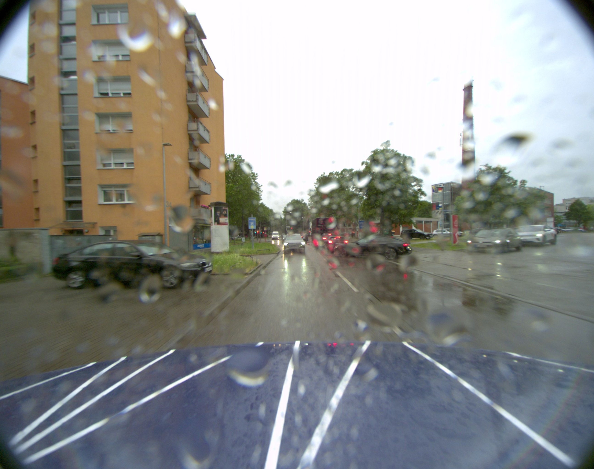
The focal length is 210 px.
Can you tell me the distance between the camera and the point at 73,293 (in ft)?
19.7

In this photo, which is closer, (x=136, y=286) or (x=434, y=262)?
(x=136, y=286)

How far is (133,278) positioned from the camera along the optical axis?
588 centimetres

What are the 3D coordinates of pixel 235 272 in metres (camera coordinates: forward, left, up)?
(8.61, 2.58, -1.45)

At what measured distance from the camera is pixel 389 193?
1558 centimetres

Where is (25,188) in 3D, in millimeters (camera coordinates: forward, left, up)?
(16957, 22160, 3965)

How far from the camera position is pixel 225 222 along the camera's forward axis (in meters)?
16.5

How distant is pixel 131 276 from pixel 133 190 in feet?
46.9

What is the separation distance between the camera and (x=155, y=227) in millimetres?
16219

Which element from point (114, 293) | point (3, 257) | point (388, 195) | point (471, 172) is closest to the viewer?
point (114, 293)

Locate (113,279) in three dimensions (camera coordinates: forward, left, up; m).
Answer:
(5.97, 5.29, -1.21)

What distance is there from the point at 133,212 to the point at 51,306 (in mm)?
13522

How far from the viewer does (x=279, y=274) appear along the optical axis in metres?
8.71

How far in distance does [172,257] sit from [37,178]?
20.2 m

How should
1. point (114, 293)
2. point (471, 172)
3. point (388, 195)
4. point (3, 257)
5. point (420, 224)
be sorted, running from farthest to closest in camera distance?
point (471, 172)
point (420, 224)
point (388, 195)
point (3, 257)
point (114, 293)

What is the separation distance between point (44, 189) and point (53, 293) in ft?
58.0

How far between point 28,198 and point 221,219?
638 inches

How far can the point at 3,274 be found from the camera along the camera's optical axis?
726 cm

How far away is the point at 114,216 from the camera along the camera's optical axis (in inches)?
639

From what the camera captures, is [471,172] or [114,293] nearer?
[114,293]

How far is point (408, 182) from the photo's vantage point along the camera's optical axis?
15.7 metres

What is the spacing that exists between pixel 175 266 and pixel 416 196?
15.8m

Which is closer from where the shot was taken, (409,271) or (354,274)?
(354,274)
